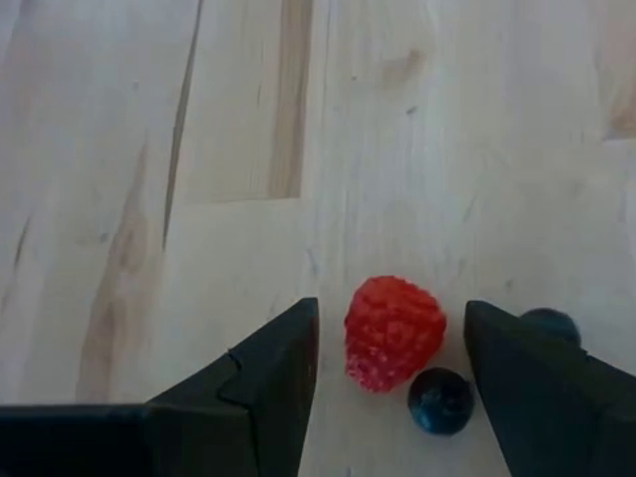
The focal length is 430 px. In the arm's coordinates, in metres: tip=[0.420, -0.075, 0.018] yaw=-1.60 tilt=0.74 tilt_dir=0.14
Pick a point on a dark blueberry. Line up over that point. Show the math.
Dark blueberry: at (439, 400)
Going straight down, the gripper lands at: (394, 317)
Offset right in the image ≈ 0.010 m
Offset up in the image ≈ -0.021 m
Image right, in the arm's axes = (cos(yaw), sin(yaw)) = (cos(-1.60), sin(-1.60)) = (-0.029, -1.000)
Image up, in the arm's axes = (-sin(yaw), cos(yaw)) = (1.000, -0.029)
Move = offset right × image right + offset up × image up = 0.010 × (-0.029, -1.000) + (-0.021) × (1.000, -0.029) = (-0.021, -0.009) m
Target = tip + move = (0.420, -0.075) + (-0.021, -0.009) = (0.399, -0.084) m
Length of the move = √((-0.021)² + (-0.009)²) = 0.023 m
Already lined up (within 0.02 m)? 0.023 ≥ 0.02, so no
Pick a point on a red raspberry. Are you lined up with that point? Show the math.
Red raspberry: at (394, 330)
Going straight down, the gripper lands at: (394, 317)
Offset right in the image ≈ 0.001 m
Offset up in the image ≈ -0.006 m
Image right, in the arm's axes = (cos(yaw), sin(yaw)) = (cos(-1.60), sin(-1.60)) = (-0.029, -1.000)
Image up, in the arm's axes = (-sin(yaw), cos(yaw)) = (1.000, -0.029)
Move = offset right × image right + offset up × image up = 0.001 × (-0.029, -1.000) + (-0.006) × (1.000, -0.029) = (-0.006, -0.001) m
Target = tip + move = (0.420, -0.075) + (-0.006, -0.001) = (0.414, -0.076) m
Length of the move = √((-0.006)² + (-0.001)²) = 0.006 m
Lined up (within 0.02 m)? 0.006 < 0.02, so yes
